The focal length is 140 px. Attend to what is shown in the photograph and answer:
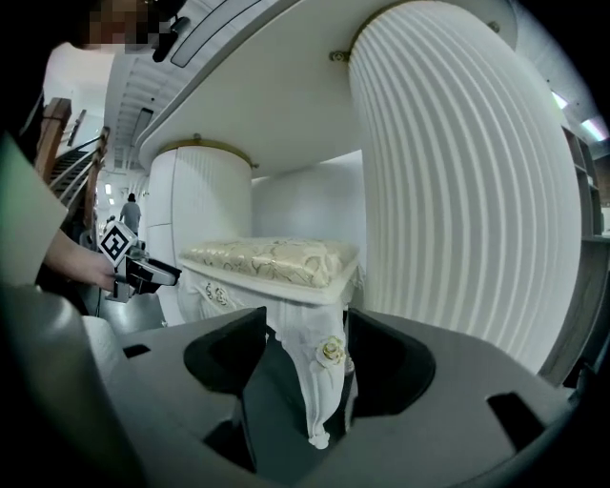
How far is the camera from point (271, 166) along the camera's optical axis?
559 millimetres

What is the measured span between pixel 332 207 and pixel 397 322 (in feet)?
1.84

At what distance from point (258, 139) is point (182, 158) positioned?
23.1cm

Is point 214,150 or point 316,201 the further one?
point 316,201

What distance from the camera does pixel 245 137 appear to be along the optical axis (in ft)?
1.17

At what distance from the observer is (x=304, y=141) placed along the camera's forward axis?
411 mm

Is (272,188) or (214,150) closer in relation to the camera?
(214,150)

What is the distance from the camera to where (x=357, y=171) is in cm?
50.6

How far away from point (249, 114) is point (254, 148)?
15.1 centimetres

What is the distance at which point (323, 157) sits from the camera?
52.0cm

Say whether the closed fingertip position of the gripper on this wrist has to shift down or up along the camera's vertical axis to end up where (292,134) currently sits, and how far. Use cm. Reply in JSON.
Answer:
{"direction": "up", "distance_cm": 37.1}

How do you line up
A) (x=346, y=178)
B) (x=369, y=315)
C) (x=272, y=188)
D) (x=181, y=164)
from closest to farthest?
1. (x=369, y=315)
2. (x=181, y=164)
3. (x=346, y=178)
4. (x=272, y=188)

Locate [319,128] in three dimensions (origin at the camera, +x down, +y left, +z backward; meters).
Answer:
(-0.321, -0.040, -0.346)

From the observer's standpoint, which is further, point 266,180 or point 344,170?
point 266,180

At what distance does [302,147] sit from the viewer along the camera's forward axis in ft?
1.46

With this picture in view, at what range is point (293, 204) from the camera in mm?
657

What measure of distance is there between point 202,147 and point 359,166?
0.54 m

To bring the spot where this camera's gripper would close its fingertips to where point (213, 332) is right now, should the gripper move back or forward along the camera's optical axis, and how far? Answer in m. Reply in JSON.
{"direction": "back", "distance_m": 0.056}

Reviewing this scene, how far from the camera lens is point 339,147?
1.457 feet

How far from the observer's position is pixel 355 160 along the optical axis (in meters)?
0.50

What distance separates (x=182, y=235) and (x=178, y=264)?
0.265ft

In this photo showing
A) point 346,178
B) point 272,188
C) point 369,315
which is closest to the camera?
point 369,315

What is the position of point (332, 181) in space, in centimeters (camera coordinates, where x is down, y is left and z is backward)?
(-24.6, -10.9, -56.2)

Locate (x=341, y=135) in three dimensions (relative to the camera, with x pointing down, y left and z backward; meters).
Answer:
(-0.327, -0.112, -0.381)

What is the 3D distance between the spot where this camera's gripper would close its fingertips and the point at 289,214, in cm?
60.0

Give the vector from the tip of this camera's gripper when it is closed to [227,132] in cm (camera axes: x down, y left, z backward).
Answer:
(-35.8, 21.3, -21.2)

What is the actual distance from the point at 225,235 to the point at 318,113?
427 millimetres
